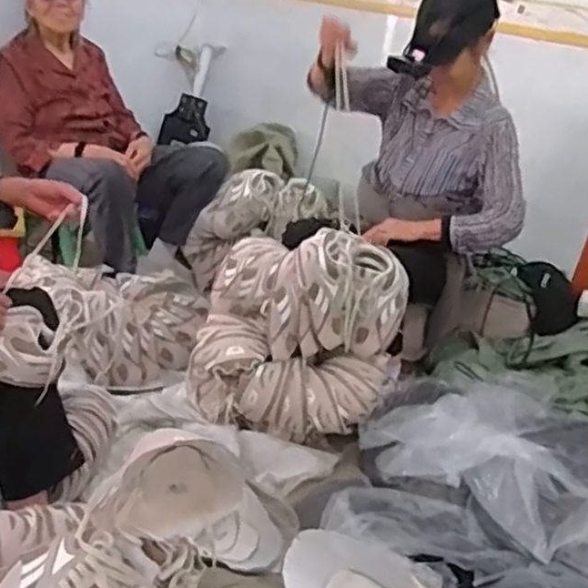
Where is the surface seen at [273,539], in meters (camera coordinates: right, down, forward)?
(-0.036, 0.411, 1.096)

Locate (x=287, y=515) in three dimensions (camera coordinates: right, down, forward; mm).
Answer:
(-15, 395, 1168)

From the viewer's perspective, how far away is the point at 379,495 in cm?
127.6

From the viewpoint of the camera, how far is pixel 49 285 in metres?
1.591

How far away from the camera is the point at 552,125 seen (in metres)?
1.948

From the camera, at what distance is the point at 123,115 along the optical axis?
6.810 feet

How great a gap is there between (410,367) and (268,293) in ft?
2.172

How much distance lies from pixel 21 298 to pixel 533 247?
1.480 meters

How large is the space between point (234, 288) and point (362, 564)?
68.5 centimetres

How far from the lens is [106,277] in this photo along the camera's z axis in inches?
68.48

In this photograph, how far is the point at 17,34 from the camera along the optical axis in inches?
80.20

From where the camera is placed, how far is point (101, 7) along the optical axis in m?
2.280

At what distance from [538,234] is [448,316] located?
46.3cm

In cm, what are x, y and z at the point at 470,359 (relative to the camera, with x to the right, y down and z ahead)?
(47.0, 18.3, 184.8)

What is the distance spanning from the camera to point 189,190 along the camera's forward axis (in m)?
2.071

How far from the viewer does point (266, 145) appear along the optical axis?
2227 mm

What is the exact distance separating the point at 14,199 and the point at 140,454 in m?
0.705

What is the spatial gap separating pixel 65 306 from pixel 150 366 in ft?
0.799
